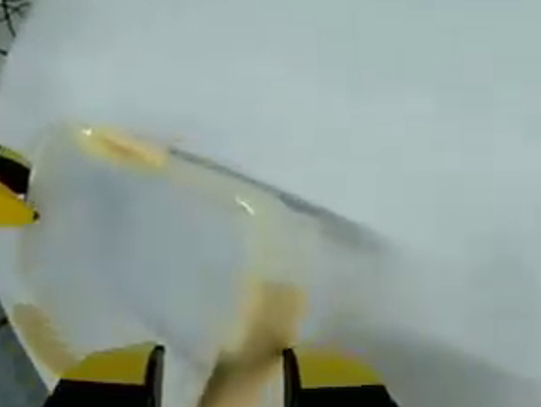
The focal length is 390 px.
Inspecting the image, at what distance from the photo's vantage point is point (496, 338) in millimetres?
134

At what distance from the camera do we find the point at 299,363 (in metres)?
0.100

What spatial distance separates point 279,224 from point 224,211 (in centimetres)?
3.2

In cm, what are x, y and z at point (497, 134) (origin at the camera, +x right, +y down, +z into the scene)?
(9.9, -2.7, 14.6)

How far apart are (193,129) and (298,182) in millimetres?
86

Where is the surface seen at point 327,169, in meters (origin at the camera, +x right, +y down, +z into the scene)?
(0.028, -0.016, 0.188)

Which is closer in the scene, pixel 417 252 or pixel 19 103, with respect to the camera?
pixel 417 252

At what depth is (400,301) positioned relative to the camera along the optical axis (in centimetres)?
15.9

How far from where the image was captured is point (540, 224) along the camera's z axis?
0.431 ft

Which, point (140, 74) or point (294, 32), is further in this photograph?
point (140, 74)

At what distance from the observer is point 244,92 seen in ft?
0.733

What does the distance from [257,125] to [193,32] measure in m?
0.103

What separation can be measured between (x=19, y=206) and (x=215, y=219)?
109mm

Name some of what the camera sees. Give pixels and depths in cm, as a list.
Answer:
- table (494, 8): 14.9 cm
- container (164, 255): 22.6 cm

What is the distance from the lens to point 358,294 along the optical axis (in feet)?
0.557

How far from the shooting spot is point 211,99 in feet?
0.780

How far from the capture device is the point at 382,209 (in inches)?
6.70

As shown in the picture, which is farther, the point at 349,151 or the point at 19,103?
the point at 19,103
